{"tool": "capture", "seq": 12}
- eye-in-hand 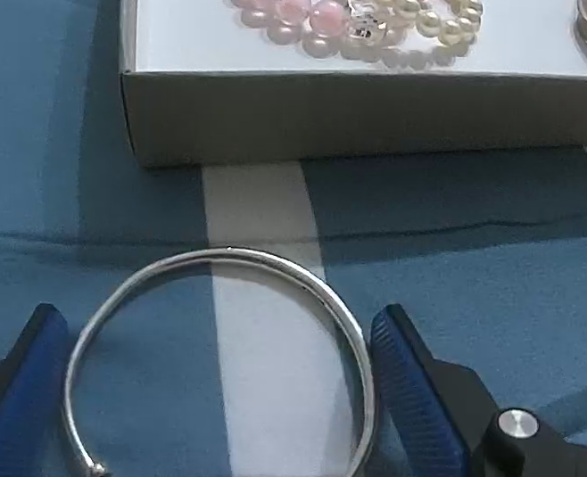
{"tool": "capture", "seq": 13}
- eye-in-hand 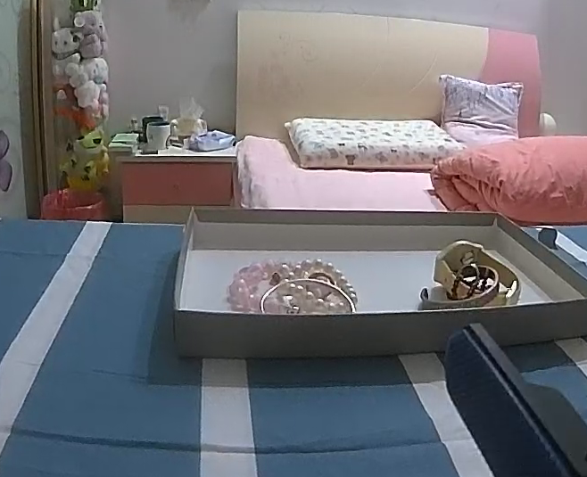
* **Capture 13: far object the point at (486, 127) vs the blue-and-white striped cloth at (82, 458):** the point at (486, 127)
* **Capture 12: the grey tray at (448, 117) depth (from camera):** 14.6 cm
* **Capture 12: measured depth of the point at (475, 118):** 14.8 cm
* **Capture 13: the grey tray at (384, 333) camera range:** 35.7 cm
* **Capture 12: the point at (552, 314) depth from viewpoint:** 13.7 cm
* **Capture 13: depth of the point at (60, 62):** 197.8 cm
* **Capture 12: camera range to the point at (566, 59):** 20.0 cm
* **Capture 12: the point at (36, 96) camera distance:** 15.9 cm
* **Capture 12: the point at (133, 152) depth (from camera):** 14.2 cm
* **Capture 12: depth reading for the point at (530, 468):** 6.9 cm
